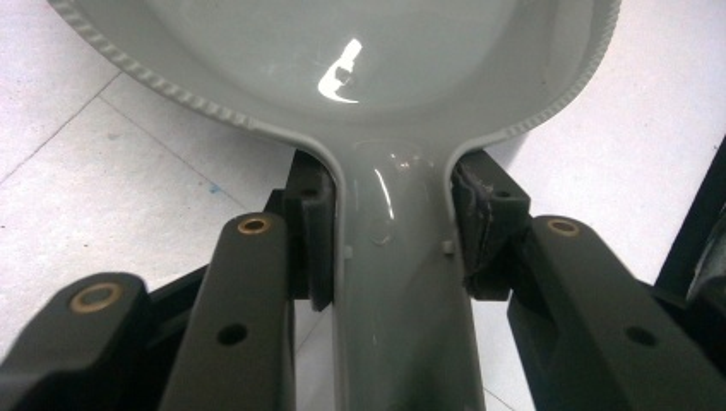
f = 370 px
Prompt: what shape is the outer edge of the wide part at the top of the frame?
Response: curved, with small ridges

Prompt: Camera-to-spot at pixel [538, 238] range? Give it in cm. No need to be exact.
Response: 7 cm

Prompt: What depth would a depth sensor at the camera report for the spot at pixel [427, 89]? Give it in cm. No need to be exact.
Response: 12 cm

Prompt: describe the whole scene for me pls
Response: A black two-jaw gripper is positioned around the neck of a glossy grey plastic item that widens into a shallow pan at the top. Below it is a whitish surface with thin dark lines and a small blue speck on the left. There's something dark along the right edge of the frame.

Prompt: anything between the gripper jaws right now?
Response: Yes, the jaws are on either side of a smooth grey handle.

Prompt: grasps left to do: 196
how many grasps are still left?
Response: 196 grasps

